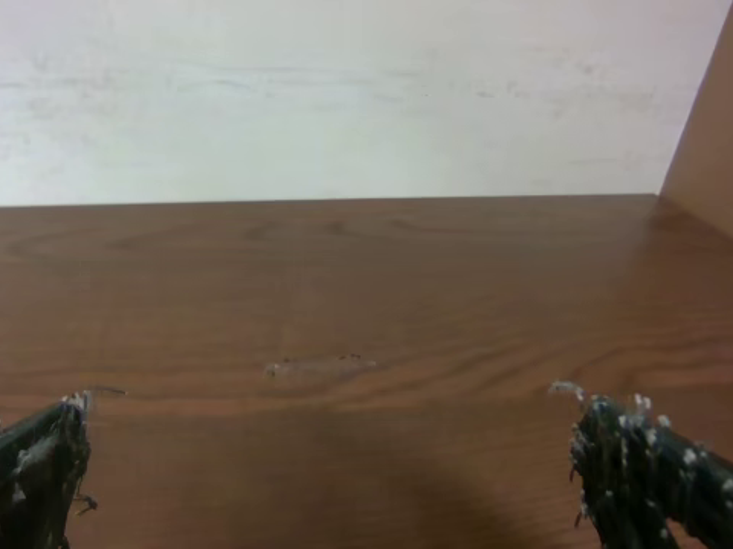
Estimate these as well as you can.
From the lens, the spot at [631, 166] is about 70.4 centimetres away.
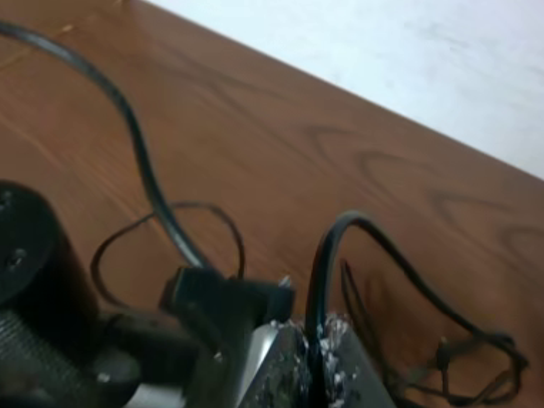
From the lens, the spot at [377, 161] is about 61.9 centimetres away.
